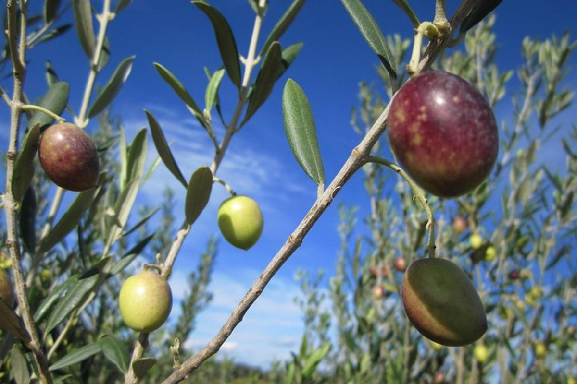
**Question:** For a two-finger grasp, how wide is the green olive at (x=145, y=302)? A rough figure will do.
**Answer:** Side to side, the width of the green olive at (x=145, y=302) is about 2 cm.

